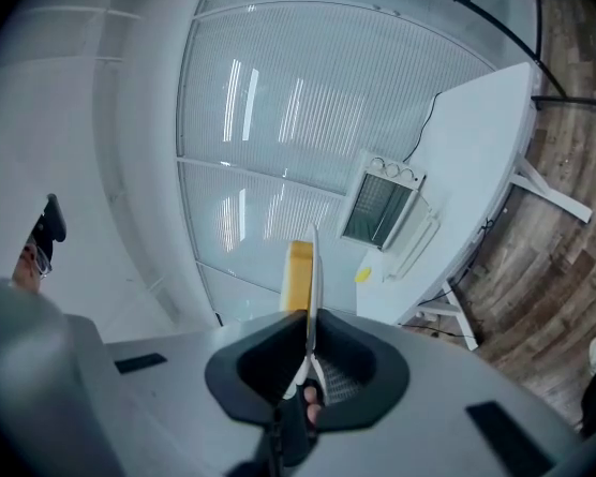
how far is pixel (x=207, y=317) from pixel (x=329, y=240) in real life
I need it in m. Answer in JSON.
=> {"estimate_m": 2.652}
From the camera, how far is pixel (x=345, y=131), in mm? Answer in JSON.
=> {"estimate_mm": 726}
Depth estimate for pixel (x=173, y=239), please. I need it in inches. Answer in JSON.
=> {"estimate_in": 62.4}
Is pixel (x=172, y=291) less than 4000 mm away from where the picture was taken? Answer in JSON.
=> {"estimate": true}
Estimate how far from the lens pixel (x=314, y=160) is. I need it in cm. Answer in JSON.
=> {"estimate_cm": 85.2}
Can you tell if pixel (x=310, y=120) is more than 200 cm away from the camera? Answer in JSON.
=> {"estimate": false}
